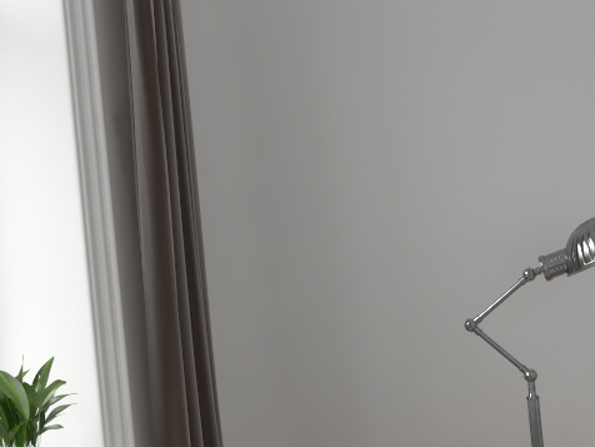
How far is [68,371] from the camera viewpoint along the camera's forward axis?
271cm

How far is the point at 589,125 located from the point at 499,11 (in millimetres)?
440

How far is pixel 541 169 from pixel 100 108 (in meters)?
1.32

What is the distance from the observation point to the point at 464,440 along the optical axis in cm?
330

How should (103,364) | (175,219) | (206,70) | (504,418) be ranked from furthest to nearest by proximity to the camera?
(206,70) > (504,418) > (175,219) > (103,364)

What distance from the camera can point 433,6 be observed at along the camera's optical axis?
3.41 meters

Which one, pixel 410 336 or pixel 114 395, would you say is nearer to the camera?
pixel 114 395

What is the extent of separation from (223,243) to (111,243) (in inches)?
30.2

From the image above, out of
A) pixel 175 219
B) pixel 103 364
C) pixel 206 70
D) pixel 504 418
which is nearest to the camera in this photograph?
pixel 103 364

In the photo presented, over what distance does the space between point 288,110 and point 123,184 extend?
0.75m

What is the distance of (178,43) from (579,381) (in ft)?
4.98

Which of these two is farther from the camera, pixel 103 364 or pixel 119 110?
pixel 119 110

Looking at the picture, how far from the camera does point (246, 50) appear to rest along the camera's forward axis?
353 centimetres

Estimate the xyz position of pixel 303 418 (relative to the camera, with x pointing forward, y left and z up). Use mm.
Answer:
(3418, -17, -606)

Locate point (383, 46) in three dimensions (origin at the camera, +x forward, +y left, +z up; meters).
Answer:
(3.44, -0.26, 0.54)

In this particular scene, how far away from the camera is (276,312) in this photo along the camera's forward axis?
346 centimetres

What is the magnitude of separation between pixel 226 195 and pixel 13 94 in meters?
0.90

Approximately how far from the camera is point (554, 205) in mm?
3288

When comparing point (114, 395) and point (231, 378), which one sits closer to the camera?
point (114, 395)

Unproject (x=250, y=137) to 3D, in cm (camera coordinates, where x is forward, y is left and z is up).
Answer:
(351, 15, 27)

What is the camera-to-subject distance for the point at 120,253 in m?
2.85

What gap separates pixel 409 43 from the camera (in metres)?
3.42

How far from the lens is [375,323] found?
3386mm
